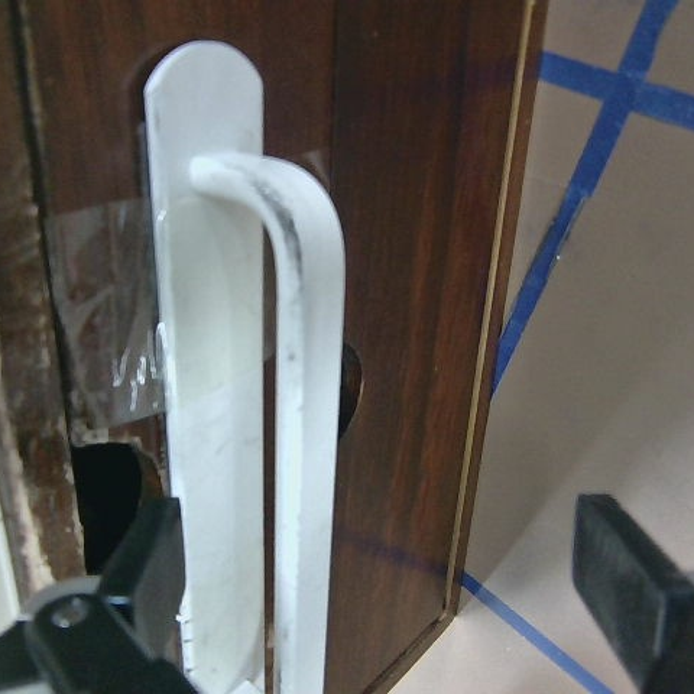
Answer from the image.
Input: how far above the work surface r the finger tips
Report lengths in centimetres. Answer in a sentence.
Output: To bring its tips level with the work surface, the hand must descend 14.0 centimetres.
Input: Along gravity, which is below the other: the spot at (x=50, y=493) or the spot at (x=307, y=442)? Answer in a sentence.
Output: Of the spot at (x=50, y=493) and the spot at (x=307, y=442), the spot at (x=307, y=442) is lower.
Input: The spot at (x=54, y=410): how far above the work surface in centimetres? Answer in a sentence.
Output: Measured up from the work surface, the spot at (x=54, y=410) is at 19.4 centimetres.
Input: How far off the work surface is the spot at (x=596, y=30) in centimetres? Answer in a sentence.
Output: Relative to the work surface, the height of the spot at (x=596, y=30) is 0.0 centimetres.
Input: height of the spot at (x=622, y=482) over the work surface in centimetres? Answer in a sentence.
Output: Measured up from the work surface, the spot at (x=622, y=482) is at 0.0 centimetres.
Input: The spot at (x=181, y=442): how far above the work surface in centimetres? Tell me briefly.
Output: The spot at (x=181, y=442) is 16.8 centimetres above the work surface.
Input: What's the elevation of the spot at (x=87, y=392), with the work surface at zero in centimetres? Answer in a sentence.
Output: Measured up from the work surface, the spot at (x=87, y=392) is at 18.7 centimetres.
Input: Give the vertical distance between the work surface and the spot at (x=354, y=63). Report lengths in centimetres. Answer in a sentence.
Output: Measured up from the work surface, the spot at (x=354, y=63) is at 10.5 centimetres.
